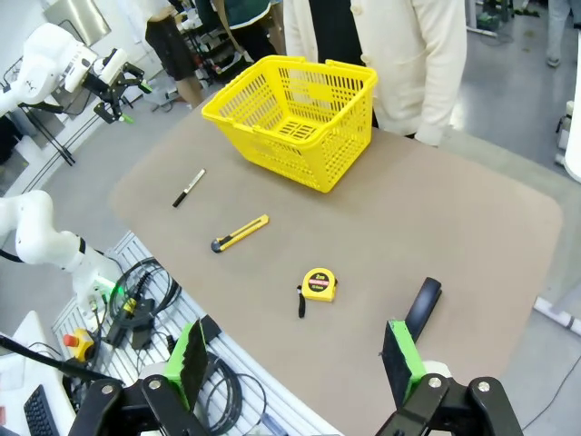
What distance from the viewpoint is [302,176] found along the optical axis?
27.68 inches

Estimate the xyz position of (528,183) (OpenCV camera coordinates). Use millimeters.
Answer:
(1350, -243, 1517)

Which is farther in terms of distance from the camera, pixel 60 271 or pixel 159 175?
pixel 60 271

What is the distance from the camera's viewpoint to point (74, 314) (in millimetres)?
964

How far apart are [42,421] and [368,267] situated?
40.86 inches

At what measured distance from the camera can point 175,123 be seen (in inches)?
116.91

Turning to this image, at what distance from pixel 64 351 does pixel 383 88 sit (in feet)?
4.213

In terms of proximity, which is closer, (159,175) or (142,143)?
(159,175)

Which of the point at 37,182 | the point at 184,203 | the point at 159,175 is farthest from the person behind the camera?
the point at 37,182

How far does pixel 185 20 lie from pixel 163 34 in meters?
1.091

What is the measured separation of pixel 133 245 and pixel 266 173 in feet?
1.834

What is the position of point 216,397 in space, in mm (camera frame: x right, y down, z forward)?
(-172, 395, 677)

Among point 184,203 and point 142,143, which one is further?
point 142,143

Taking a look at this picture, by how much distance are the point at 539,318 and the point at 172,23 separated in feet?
9.723

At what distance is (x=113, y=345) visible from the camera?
81.2 cm

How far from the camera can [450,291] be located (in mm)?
518

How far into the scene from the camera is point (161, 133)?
2.948 m

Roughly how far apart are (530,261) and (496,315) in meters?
0.130

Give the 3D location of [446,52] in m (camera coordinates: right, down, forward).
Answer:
(0.328, -0.366, 0.574)

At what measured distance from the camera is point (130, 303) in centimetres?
87.7

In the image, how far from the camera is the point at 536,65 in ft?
6.636

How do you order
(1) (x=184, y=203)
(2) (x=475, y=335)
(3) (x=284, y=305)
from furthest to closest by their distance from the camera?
(1) (x=184, y=203) > (3) (x=284, y=305) > (2) (x=475, y=335)

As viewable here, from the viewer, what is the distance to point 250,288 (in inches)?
25.50
